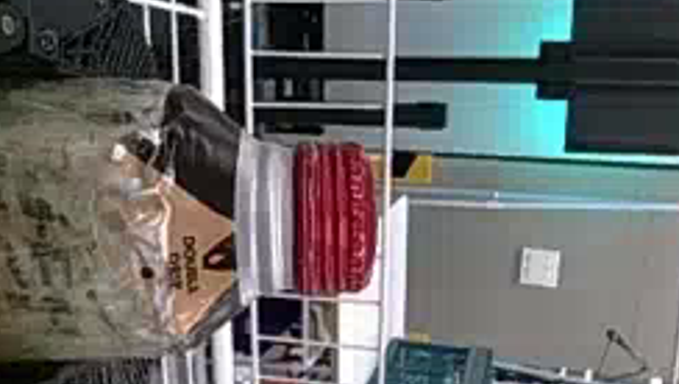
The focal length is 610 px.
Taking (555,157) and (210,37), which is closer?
(210,37)

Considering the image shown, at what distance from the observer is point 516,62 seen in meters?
1.162

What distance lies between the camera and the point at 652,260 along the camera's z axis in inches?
71.67

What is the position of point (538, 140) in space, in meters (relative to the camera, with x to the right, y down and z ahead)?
(0.643, -0.166, 1.916)

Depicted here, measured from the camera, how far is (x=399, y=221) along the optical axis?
4.754 feet

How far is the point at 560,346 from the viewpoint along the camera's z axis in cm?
196.3

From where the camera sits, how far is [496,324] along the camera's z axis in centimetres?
203.8

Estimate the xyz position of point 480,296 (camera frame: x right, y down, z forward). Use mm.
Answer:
(487, 361, 2046)

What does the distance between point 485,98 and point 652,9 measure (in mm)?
811

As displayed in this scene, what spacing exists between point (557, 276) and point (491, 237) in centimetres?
25.2

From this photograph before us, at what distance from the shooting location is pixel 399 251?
148.2 cm

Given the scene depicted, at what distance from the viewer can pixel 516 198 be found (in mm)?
1842

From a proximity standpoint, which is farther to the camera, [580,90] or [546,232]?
[546,232]

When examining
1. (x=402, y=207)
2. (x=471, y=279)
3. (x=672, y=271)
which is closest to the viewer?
(x=402, y=207)

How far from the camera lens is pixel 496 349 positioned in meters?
2.047

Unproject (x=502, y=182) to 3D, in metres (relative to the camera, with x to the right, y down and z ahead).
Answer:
(0.544, -0.032, 1.983)

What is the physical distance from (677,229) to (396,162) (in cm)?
91.3

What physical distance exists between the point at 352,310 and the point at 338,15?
4.298ft

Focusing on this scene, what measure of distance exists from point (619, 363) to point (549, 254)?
428mm

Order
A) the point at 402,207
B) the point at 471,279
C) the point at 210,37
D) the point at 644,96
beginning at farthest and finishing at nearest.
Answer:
the point at 471,279
the point at 402,207
the point at 644,96
the point at 210,37

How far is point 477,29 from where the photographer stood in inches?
76.23

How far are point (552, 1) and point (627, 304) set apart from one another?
0.987 metres
